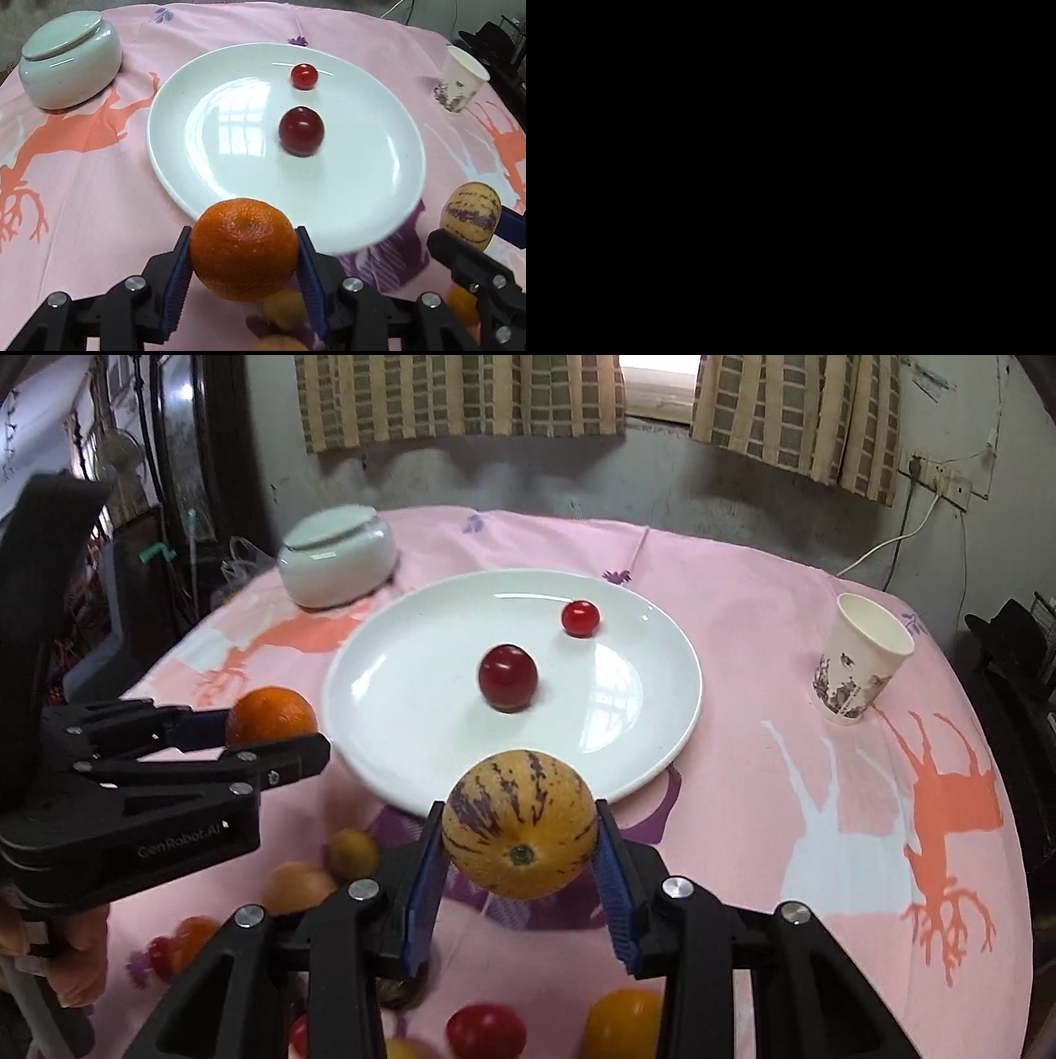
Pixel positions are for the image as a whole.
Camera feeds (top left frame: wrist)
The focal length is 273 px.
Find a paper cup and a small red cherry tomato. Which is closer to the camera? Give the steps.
Paper cup: pixel (461, 86), depth ≈ 25.8 cm
Small red cherry tomato: pixel (303, 76), depth ≈ 28.3 cm
Comparison: 25.8 < 28.3
Closer to the camera: paper cup
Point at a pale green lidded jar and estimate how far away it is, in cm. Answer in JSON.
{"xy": [70, 63], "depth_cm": 23.1}
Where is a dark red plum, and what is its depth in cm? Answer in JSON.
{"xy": [301, 131], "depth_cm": 21.8}
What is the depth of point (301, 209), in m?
0.207
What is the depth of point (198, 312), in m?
0.157
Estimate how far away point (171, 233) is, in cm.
19.0
